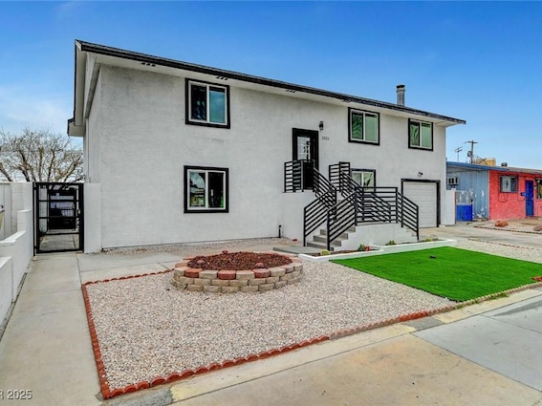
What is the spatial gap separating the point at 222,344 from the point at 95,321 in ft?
6.31

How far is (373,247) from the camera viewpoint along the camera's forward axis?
9.97m

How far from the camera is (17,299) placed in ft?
18.7

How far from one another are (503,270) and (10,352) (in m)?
9.05

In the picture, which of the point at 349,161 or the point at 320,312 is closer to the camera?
the point at 320,312

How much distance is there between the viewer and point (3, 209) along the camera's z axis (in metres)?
9.43

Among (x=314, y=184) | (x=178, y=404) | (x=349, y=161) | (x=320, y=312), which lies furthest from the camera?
(x=349, y=161)

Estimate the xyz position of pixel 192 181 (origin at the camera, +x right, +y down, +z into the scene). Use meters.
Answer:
(-2.53, -0.68, 11.25)

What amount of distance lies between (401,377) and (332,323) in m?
1.43

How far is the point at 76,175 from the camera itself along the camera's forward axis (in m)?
26.9

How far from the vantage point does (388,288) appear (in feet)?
20.8

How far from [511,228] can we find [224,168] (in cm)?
1459

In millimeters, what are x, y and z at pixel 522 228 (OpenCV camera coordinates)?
(12454, 1276, 16549)

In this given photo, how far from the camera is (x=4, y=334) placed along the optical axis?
4.30 metres

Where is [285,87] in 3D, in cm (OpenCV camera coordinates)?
(53, -416, 1233)

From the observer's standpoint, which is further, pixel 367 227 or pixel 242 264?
pixel 367 227

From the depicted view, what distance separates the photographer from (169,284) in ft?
21.3

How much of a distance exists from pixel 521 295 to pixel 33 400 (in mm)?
7159

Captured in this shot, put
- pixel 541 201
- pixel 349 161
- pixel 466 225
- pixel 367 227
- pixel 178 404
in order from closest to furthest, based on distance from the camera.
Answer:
pixel 178 404, pixel 367 227, pixel 349 161, pixel 466 225, pixel 541 201

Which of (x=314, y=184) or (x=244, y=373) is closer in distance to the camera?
(x=244, y=373)

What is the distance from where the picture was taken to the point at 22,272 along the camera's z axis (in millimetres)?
7116

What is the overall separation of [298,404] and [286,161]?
1061cm

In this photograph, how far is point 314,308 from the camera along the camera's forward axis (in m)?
5.21
